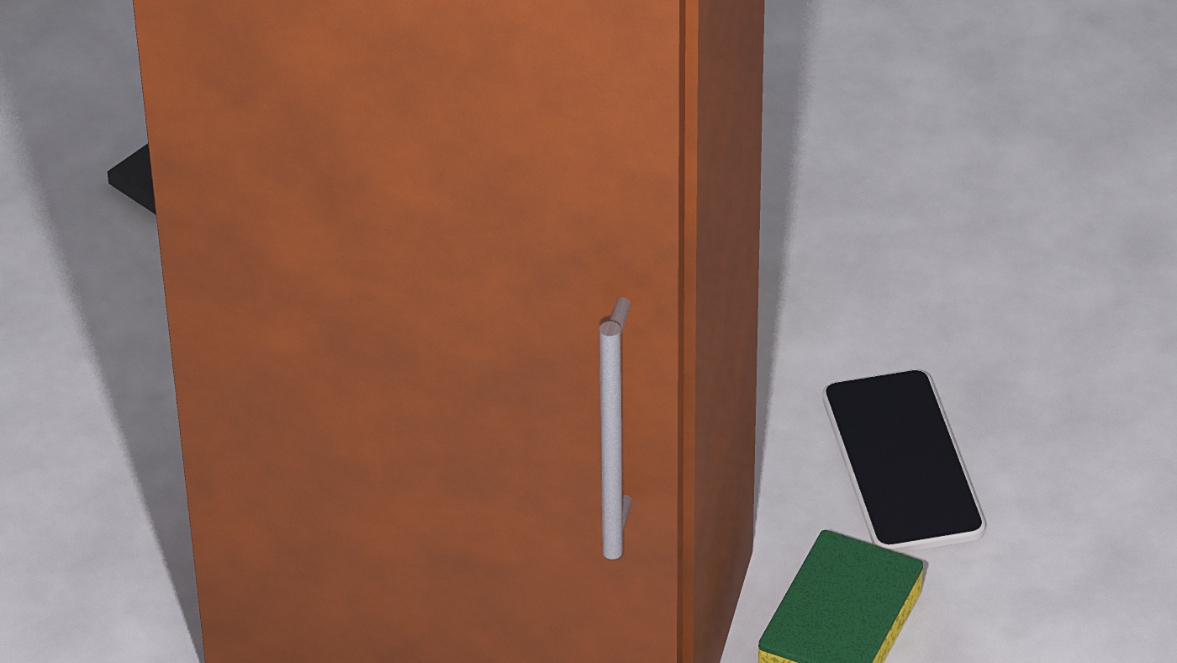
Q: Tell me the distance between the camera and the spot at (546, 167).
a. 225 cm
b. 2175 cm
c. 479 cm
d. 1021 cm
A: a
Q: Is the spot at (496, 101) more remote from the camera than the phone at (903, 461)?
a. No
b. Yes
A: a
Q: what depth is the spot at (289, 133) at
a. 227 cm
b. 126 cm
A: a
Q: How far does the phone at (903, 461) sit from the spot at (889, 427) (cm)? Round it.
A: 3 cm
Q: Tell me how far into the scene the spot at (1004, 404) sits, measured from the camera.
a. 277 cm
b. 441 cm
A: a
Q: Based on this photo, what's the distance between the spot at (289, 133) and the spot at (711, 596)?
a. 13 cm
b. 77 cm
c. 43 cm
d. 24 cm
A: c
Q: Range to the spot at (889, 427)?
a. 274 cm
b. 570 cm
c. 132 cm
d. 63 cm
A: a
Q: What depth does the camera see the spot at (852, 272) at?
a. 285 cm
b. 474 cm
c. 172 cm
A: a
